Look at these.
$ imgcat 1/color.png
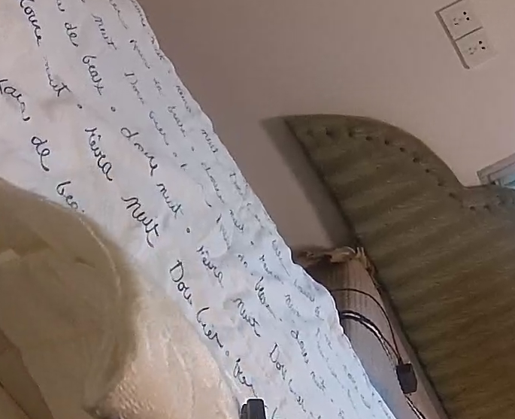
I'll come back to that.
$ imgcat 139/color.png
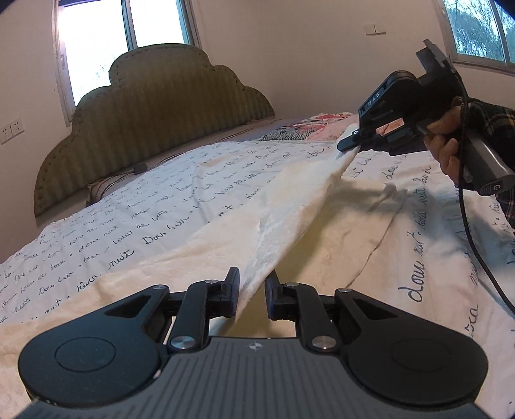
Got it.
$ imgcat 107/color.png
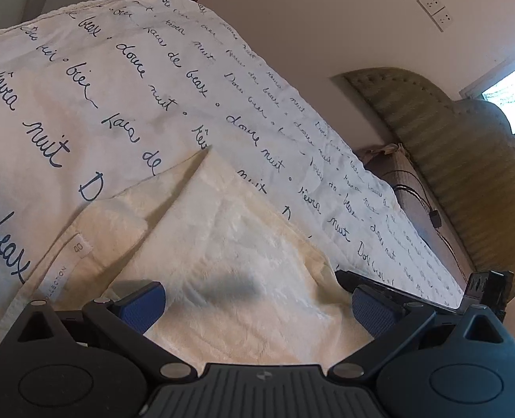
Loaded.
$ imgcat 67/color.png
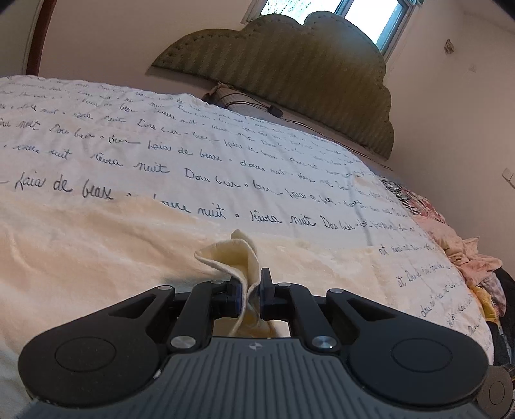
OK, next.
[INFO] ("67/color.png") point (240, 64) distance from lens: 118cm
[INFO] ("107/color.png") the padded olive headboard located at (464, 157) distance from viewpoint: 117cm
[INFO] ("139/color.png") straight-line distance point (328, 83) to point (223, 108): 94cm
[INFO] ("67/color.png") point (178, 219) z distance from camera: 20cm
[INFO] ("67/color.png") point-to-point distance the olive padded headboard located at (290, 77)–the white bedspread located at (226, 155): 123cm
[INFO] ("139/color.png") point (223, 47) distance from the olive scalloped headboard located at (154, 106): 89cm
